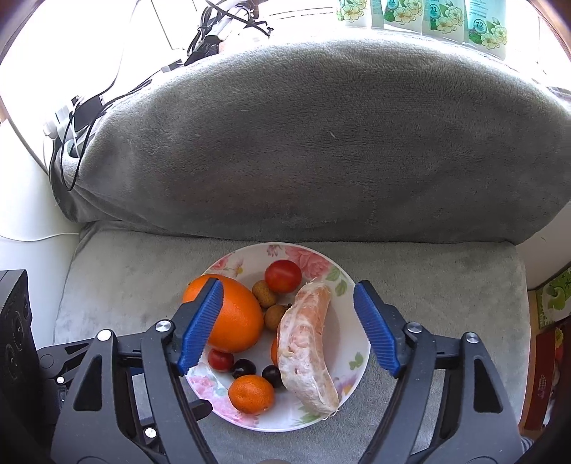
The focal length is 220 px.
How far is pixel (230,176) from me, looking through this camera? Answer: ~170 mm.
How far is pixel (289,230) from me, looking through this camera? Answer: ~236 mm.
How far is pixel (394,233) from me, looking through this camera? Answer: ~204 mm.
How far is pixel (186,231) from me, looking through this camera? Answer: ~270 mm.
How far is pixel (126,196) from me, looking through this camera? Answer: ~193 mm.
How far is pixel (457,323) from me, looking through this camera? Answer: ~151 mm.
